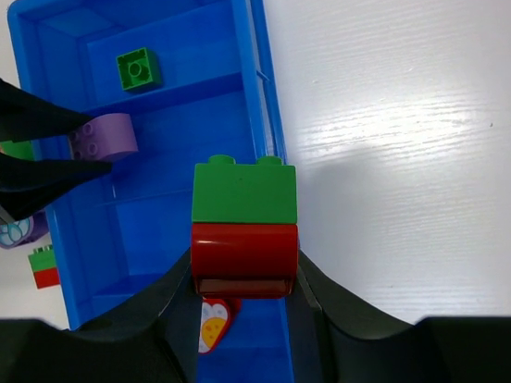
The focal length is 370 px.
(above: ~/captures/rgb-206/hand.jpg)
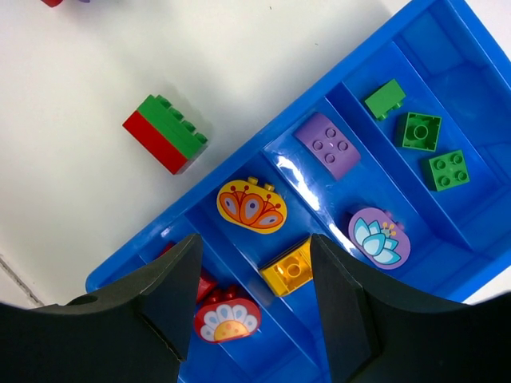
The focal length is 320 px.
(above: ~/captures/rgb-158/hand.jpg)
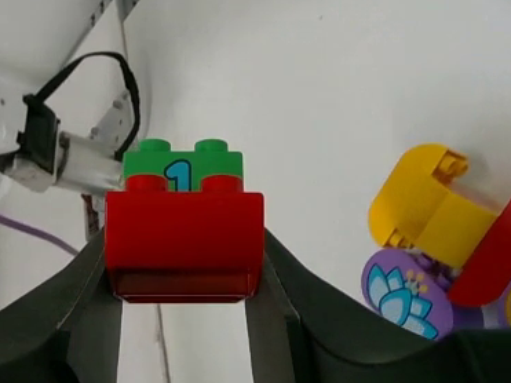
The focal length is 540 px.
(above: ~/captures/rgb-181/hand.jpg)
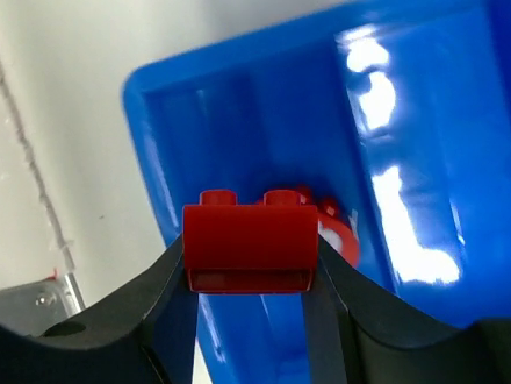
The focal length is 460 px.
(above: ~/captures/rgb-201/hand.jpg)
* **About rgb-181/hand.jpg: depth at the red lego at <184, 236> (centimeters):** 10.9
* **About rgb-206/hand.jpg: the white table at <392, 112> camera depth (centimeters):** 29.9
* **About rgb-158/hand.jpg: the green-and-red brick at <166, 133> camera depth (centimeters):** 27.6
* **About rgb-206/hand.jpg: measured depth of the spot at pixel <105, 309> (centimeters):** 33.3
